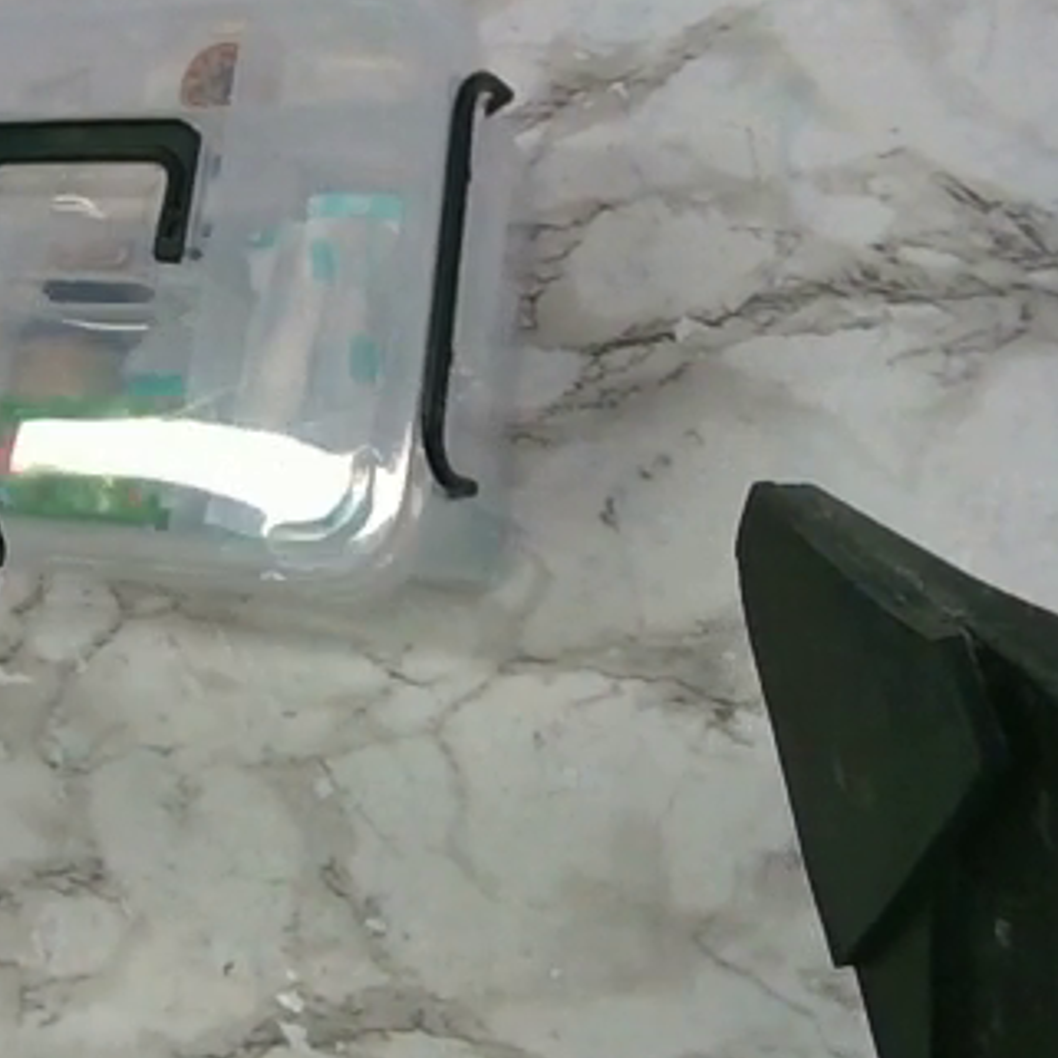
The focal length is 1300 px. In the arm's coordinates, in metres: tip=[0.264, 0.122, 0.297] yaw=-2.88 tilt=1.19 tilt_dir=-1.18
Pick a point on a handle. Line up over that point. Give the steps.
Handle: at (166, 143)
Spot straight below the gripper: (666, 651)
Error right in the image ≈ -0.108 m
Error up in the image ≈ 0.128 m
Image right, in the arm's axes = (cos(yaw), sin(yaw)) = (cos(-2.88), sin(-2.88)) = (-0.966, -0.259)
Image up, in the arm's axes = (-sin(yaw), cos(yaw)) = (0.259, -0.966)
Move = error right × image right + error up × image up = -0.108 × (-0.966, -0.259) + 0.128 × (0.259, -0.966) = (0.137, -0.096) m
Target = tip + move = (0.264, 0.122) + (0.137, -0.096) = (0.401, 0.026) m
Length of the move = √(0.137² + (-0.096)²) = 0.167 m
Lined up to begin with (within 0.02 m)? 0.167 ≥ 0.02, so no
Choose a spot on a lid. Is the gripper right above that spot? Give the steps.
Lid: at (93, 252)
Spot straight below the gripper: (666, 651)
Error right in the image ≈ -0.129 m
Error up in the image ≈ 0.101 m
Image right, in the arm's axes = (cos(yaw), sin(yaw)) = (cos(-2.88), sin(-2.88)) = (-0.966, -0.259)
Image up, in the arm's axes = (-sin(yaw), cos(yaw)) = (0.259, -0.966)
Move = error right × image right + error up × image up = -0.129 × (-0.966, -0.259) + 0.101 × (0.259, -0.966) = (0.151, -0.064) m
Target = tip + move = (0.264, 0.122) + (0.151, -0.064) = (0.415, 0.058) m
Length of the move = √(0.151² + (-0.064)²) = 0.164 m
Lined up (within 0.02 m)? 0.164 ≥ 0.02, so no
